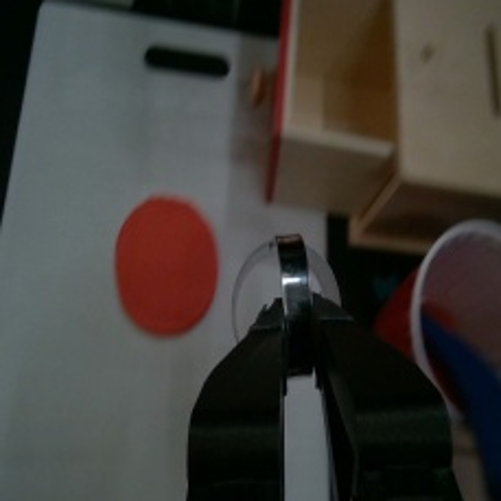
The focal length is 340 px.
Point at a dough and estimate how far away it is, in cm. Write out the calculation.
Pixel: (169, 263)
Opposite edges: (114, 266), (217, 266)
Apparent size = 217 - 114 = 103 px
True size: about 9.0 cm
Distance = focal length * true size / apparent size = 340 * 9.0 / 103 = 29.7 cm
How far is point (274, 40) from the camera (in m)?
0.38
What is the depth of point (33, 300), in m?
0.29
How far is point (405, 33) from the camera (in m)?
0.26
